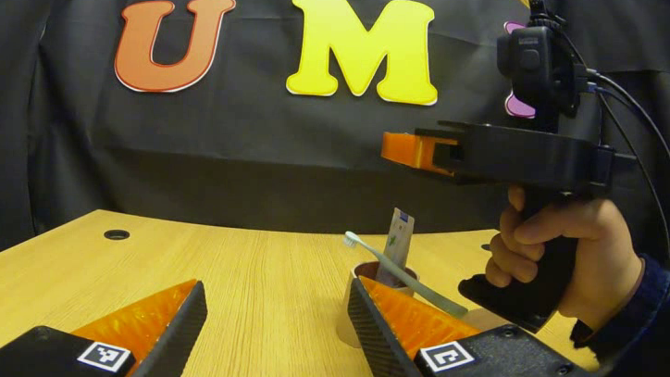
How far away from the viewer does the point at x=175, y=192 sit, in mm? approx. 578 millimeters
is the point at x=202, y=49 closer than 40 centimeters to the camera nope
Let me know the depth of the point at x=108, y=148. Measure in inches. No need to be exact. approx. 20 inches
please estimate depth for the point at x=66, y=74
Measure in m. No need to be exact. approx. 0.42 meters
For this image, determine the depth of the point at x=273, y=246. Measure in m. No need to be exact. approx. 0.55 meters
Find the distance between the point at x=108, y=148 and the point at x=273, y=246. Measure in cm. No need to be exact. approx. 44 centimeters
